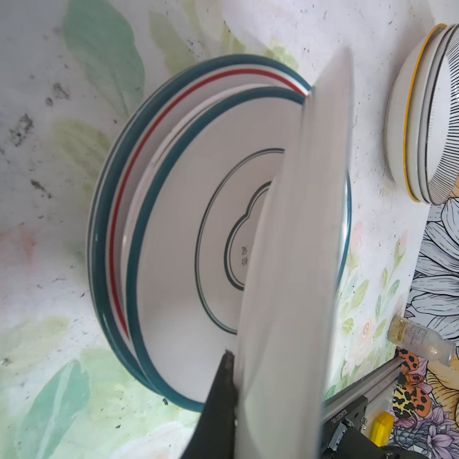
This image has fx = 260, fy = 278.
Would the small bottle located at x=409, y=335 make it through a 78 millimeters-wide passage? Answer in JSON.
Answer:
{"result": true}
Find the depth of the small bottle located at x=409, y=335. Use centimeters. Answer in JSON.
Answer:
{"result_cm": 46.4}
